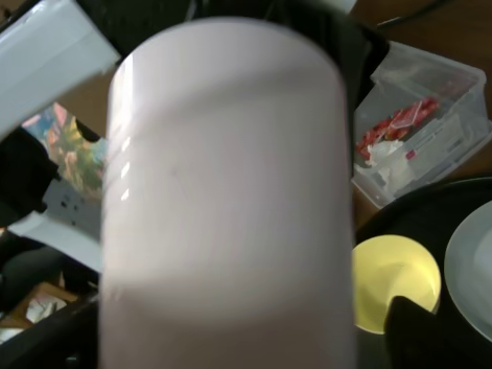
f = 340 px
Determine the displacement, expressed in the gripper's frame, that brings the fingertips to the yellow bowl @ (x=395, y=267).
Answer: right 0.197 m, then down 0.202 m, then forward 0.282 m
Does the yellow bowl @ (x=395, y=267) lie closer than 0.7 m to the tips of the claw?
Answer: yes
